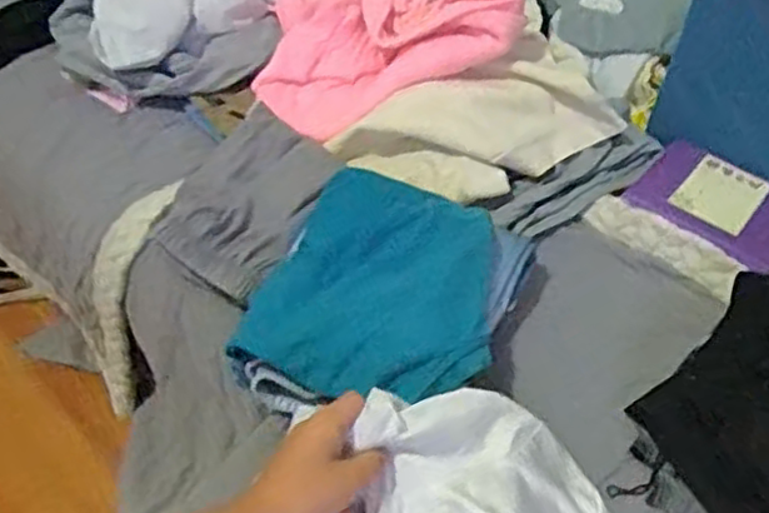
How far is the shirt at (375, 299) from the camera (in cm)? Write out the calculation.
Endpoints: (229, 339), (490, 338)
Actual size ≈ 20.6 cm
Size in pixels = √((490 − 229)² + (339 − 338)²) = 261 px
Focal length ≈ 800 px
Distance = focal length × actual size ÷ size in pixels = 800 × 20.6 ÷ 261 = 63.1 cm
